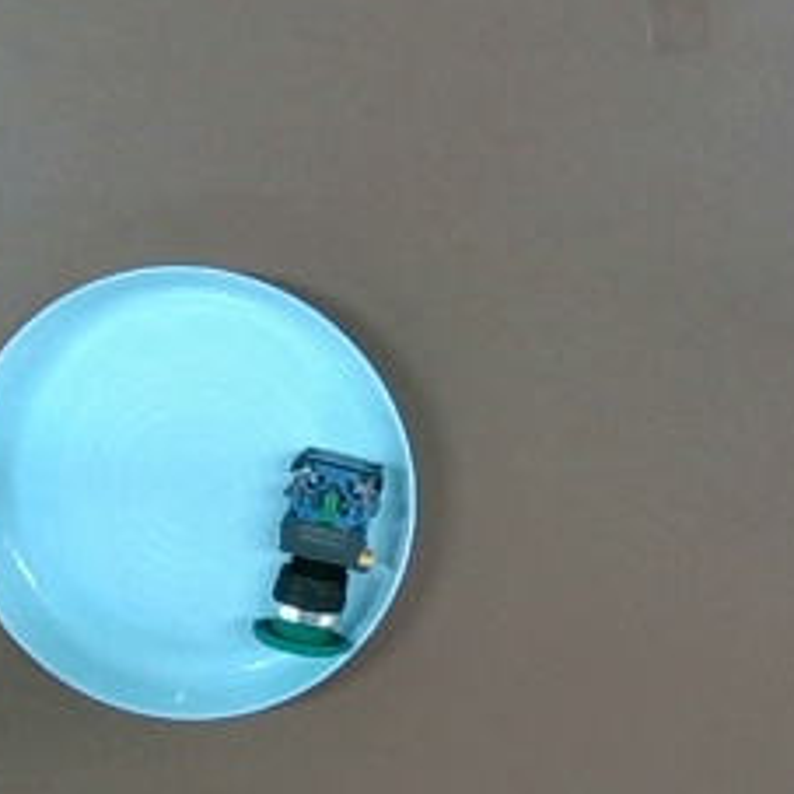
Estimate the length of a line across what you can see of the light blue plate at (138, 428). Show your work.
True span: about 18.4 cm
Opposite edges: (28, 651), (342, 337)
Span in pixels = sqrt((342 - 28)^2 + (651 - 337)^2) = 444 px
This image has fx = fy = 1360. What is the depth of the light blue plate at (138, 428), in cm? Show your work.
Distance from the camera = focal length * true span / span in pixels = 1360 * 18.4 / 444 = 56.4 cm
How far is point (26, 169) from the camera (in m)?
0.546
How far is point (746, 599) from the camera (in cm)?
56.1
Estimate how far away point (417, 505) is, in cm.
56.0
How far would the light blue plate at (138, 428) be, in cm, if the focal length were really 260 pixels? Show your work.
Distance from the camera = focal length * true span / span in pixels = 260 * 18.4 / 444 = 10.8 cm
